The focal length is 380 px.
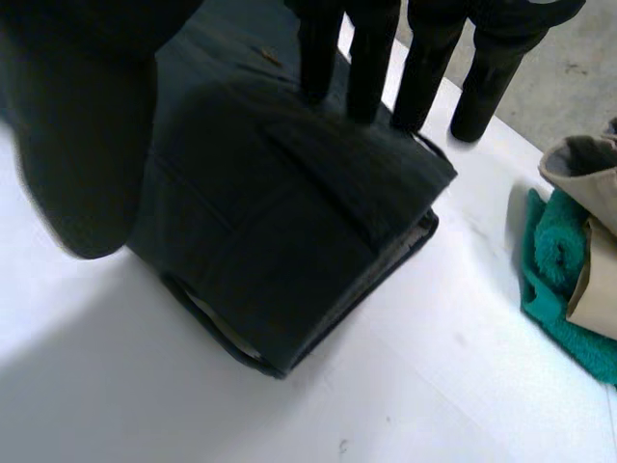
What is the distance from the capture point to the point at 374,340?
17.4cm

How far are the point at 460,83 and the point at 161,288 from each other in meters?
0.601

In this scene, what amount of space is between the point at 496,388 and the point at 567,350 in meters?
0.088

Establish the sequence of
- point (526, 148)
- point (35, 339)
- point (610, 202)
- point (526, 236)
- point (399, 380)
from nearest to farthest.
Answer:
point (35, 339)
point (399, 380)
point (610, 202)
point (526, 236)
point (526, 148)

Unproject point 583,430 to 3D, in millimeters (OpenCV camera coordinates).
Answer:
(149, 108, 201)

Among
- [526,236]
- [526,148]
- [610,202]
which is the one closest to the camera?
[610,202]

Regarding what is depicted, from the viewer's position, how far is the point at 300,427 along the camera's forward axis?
5.24 inches

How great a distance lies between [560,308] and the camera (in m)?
0.232

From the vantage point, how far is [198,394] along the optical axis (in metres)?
0.125

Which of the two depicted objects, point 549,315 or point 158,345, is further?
point 549,315

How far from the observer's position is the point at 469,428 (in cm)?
16.7

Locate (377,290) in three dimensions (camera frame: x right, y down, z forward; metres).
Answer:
(0.037, 0.032, 0.197)

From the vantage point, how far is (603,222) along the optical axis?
23.5 cm

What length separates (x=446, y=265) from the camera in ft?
0.794

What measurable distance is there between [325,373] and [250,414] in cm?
3.6

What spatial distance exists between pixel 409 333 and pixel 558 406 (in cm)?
9.8

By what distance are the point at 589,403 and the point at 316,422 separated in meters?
0.183

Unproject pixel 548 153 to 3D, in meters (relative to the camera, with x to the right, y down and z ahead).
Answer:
(0.223, -0.068, 0.346)

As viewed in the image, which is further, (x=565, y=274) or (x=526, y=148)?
(x=526, y=148)

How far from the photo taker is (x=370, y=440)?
142 mm

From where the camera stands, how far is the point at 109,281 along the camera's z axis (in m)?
0.135

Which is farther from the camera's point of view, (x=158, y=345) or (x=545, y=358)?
(x=545, y=358)

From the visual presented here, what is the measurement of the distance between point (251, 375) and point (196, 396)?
0.021 m
